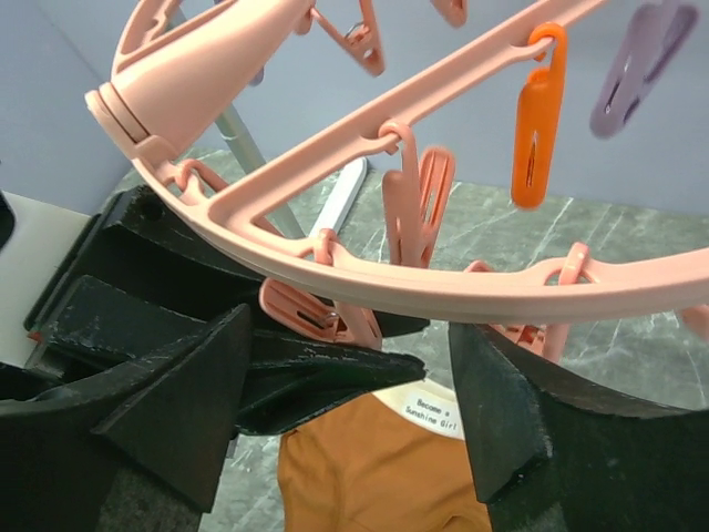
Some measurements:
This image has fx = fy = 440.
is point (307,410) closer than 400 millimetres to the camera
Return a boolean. True
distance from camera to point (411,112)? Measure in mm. Around 133 millimetres
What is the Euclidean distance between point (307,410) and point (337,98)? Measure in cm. Around 50.7 centimetres
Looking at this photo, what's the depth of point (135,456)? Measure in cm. Around 7.5 centimetres
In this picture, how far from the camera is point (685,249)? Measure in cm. Around 49.9 centimetres
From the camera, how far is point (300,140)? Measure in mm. Around 700 millimetres
